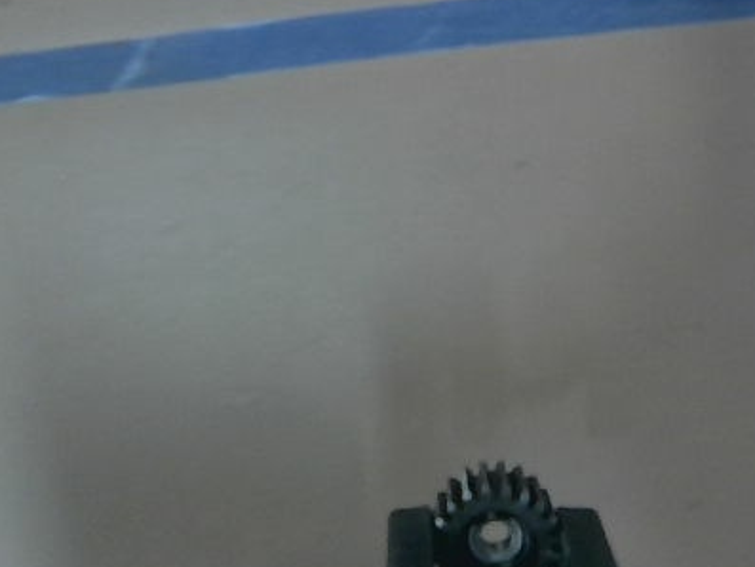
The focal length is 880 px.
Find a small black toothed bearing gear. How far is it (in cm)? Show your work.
Location: (497, 520)
Endpoints: (436, 534), (560, 534)
Apparent size = 560 - 436 = 124 px
Physical size: about 2.0 cm
Depth = focal length * physical size / apparent size = 880 * 2.0 / 124 = 14.2 cm
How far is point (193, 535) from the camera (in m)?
0.20
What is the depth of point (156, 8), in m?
0.18
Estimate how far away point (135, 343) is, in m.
0.19
